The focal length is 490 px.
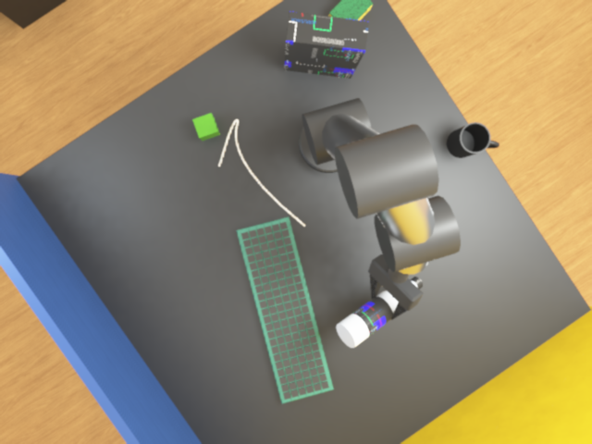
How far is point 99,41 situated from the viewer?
2063mm

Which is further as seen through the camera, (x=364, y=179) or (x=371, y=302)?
(x=371, y=302)

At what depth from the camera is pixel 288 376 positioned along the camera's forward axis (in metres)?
1.174

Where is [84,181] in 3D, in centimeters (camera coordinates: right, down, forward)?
(-50.6, -9.6, 116.5)

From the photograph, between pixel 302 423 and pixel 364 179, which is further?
pixel 302 423

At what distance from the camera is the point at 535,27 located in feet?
7.011

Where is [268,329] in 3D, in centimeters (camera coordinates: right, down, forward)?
(-6.6, 25.9, 117.0)

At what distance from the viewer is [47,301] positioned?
3.116 ft

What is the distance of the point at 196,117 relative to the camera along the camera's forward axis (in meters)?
1.173

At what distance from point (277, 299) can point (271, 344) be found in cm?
11.0

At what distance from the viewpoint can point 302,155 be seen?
1.170 m

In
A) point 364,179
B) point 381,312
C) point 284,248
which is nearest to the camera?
point 364,179

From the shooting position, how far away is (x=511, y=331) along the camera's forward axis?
1.211m

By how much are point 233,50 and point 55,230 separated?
1.991 feet

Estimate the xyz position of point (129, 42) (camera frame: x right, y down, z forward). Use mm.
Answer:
(-709, -764, 2068)

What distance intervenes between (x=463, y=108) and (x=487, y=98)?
0.112 meters

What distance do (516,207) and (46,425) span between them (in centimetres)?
204.2

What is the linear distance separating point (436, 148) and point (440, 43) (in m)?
1.136

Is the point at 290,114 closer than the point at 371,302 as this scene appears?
No

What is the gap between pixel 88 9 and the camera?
205.9 cm

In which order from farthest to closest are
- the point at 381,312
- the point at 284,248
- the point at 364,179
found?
the point at 284,248
the point at 381,312
the point at 364,179

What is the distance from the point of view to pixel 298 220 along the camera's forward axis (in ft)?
3.876

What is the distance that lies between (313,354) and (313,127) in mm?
553
